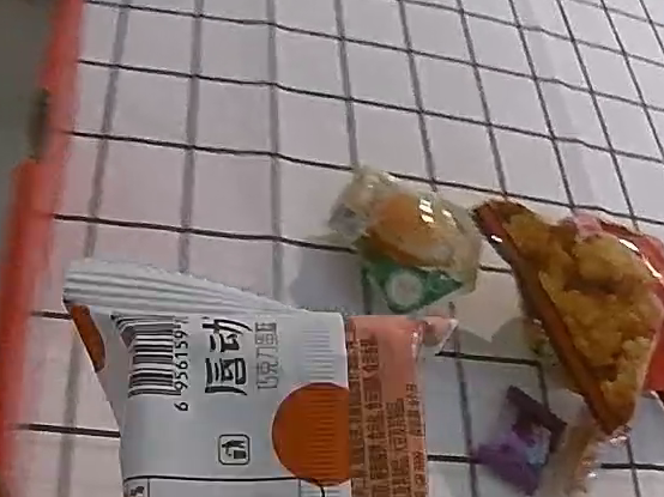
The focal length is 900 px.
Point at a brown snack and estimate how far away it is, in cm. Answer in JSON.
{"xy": [593, 298], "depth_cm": 31.6}
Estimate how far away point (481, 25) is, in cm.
47.7
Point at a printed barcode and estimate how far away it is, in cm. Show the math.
Pixel: (155, 346)
Edge pixels: (149, 320), (149, 394)
Size in the image = 394 - 320 = 74 px
Actual size ~ 1.2 cm
Distance from the camera = focal length * actual size / size in the image = 900 * 1.2 / 74 = 14.6 cm
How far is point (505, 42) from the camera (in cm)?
47.3
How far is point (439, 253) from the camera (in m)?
0.34
